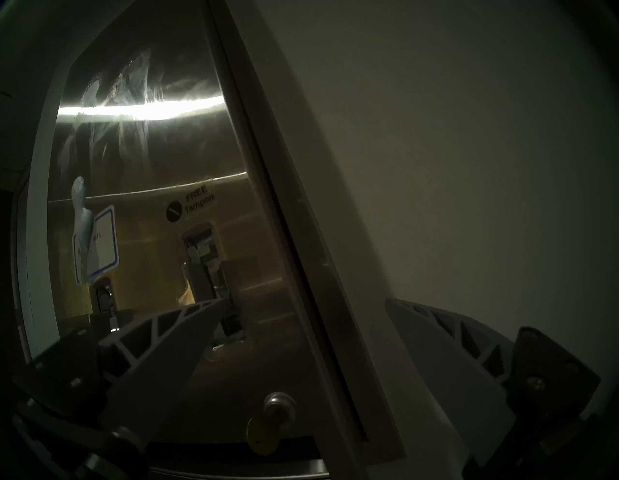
Point <301, 168> is at a depth of 208 mm.
The straight-line distance between point <184, 78> and point <275, 297> is 206 mm.
Relative to the camera, point <184, 78> sits at a depth of 188 mm.
The segment joining point <177, 46> and point <284, 368> has a length of 306 mm.
The straight-line distance between point <301, 168> and point <436, 123> is 120 mm.
Seen from the camera, point <410, 163> lies at a depth of 184 mm.
Of point <177, 46> and point <284, 368>, the more distant from the viewpoint is point <177, 46>.
The camera is separated from point <436, 123> by 182 mm.
